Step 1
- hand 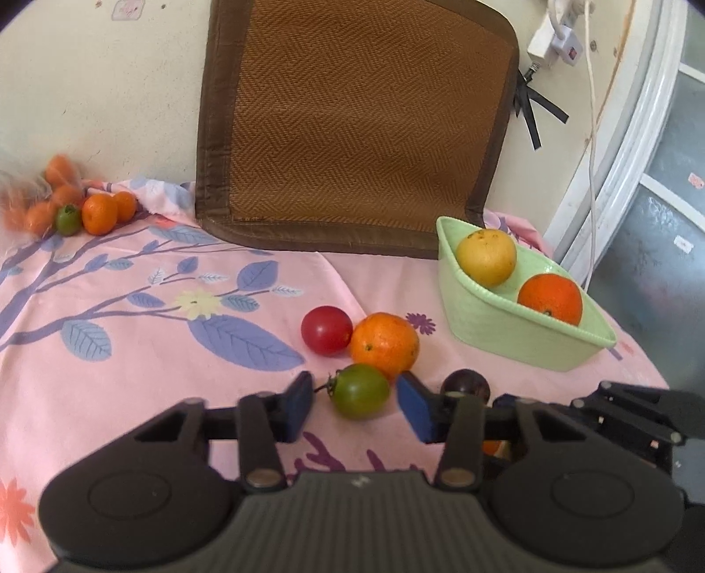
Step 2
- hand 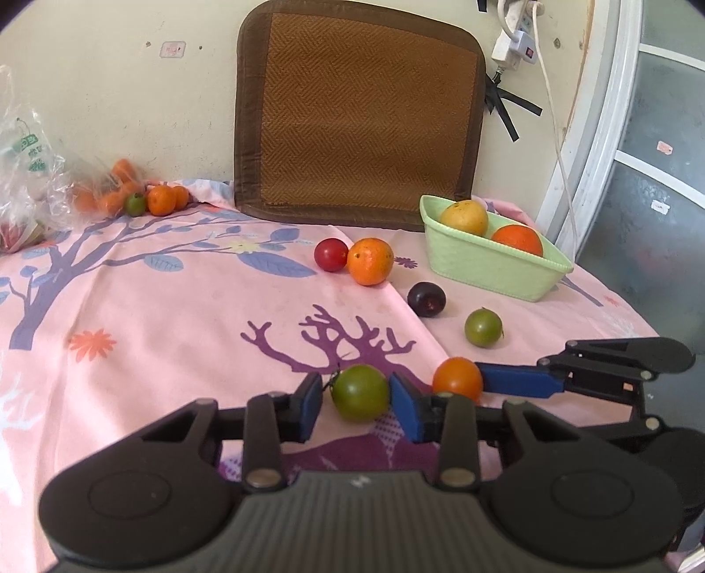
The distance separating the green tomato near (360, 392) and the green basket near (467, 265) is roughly 209 millimeters.
